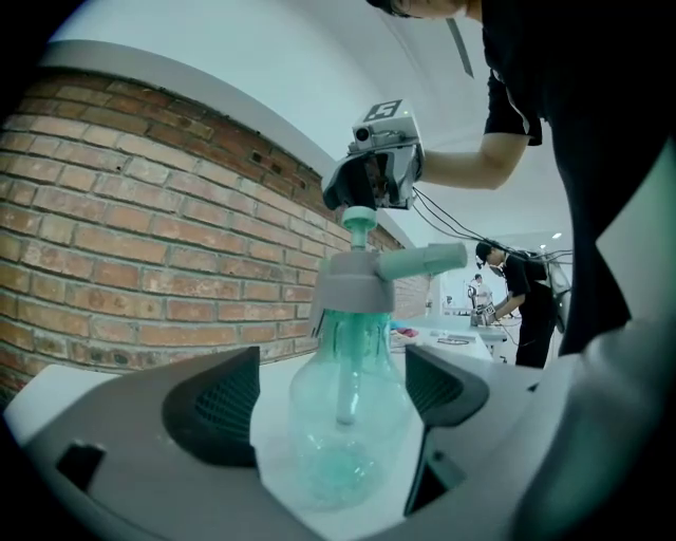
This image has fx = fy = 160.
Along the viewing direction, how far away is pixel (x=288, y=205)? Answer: Roughly 50.3 cm.
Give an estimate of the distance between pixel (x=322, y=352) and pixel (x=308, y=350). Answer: Roughly 47.4 cm.
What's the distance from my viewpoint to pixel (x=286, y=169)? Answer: Roughly 49.3 cm.
